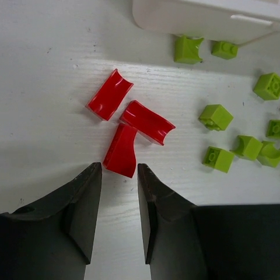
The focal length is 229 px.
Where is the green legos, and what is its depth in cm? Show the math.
Location: (246, 146)
Edge pixels: (244, 158), (251, 136)
Apparent size = sqrt((251 - 244)^2 + (158 - 136)^2) = 23 px
True size ≈ 1.7 cm
Distance = focal length * true size / apparent size = 229 * 1.7 / 23 = 16.9 cm
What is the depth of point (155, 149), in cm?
17.1
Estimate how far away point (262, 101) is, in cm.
19.3
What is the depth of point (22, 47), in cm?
13.9
